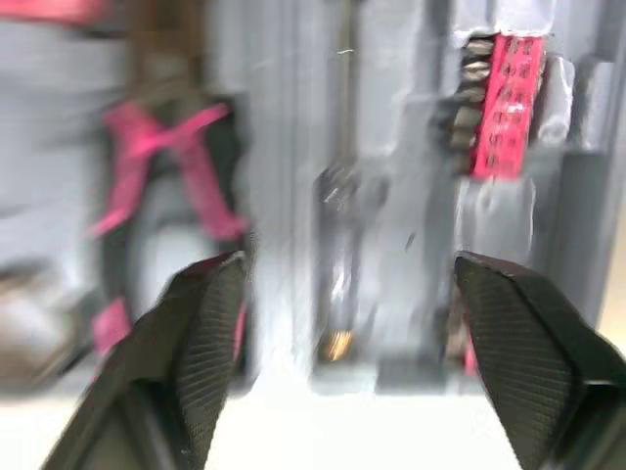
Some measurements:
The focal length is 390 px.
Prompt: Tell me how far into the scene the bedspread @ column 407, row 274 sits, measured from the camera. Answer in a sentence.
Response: I don't see any bedspread in this image.

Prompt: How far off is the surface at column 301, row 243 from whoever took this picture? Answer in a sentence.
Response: The z-distance from the camera to the surface at column 301, row 243 is 14.1 centimetres.

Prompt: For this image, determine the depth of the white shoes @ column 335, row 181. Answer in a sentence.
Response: This photo doesn't show any white shoes.

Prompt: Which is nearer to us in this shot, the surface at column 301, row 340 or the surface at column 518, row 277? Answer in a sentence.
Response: In the depth comparison of the surface at column 301, row 340 and the surface at column 518, row 277, the closer one is the surface at column 518, row 277.

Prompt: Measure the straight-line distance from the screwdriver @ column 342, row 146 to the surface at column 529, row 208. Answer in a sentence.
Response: The real-world distance between the screwdriver @ column 342, row 146 and the surface at column 529, row 208 is approximately 7.9 centimetres.

